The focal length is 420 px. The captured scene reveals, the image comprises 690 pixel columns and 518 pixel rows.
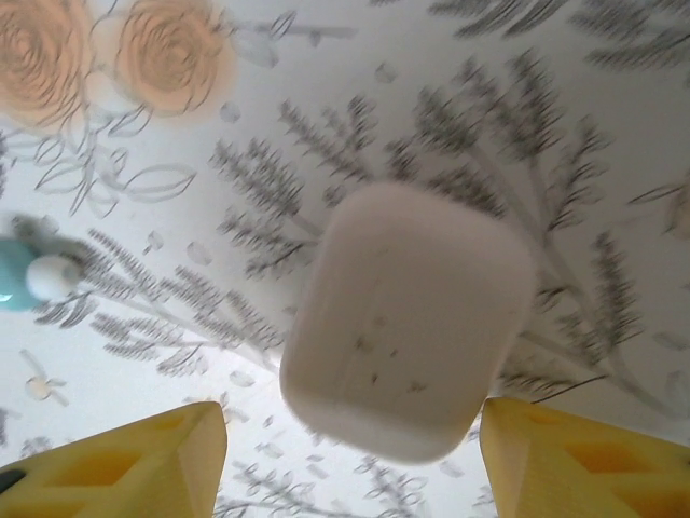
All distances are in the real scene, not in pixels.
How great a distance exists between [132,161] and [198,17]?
3.9 centimetres

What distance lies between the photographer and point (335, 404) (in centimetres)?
8.9

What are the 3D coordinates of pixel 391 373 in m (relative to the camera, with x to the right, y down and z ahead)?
(0.009, 0.023, 0.085)

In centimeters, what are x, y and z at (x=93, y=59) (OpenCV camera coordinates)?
(-6.4, -5.0, 10.4)

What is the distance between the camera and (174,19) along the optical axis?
0.319ft

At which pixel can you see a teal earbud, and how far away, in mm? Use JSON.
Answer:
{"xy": [27, 275], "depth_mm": 113}

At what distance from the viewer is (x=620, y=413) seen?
9.6cm

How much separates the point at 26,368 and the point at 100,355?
0.032m

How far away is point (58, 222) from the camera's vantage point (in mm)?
119

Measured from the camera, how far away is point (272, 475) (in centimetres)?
12.4

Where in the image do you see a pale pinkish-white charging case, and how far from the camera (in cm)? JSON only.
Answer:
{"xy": [410, 317], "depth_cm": 8.2}

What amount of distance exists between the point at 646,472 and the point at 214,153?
0.105 m

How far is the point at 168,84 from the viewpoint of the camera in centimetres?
10.1

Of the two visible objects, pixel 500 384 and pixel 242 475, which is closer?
pixel 500 384

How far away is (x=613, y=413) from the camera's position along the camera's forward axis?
0.096m

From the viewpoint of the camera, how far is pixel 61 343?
0.130 m

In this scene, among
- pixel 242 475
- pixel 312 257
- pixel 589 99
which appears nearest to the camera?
pixel 589 99

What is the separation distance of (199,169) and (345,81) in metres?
0.042

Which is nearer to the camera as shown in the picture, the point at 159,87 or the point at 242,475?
the point at 159,87
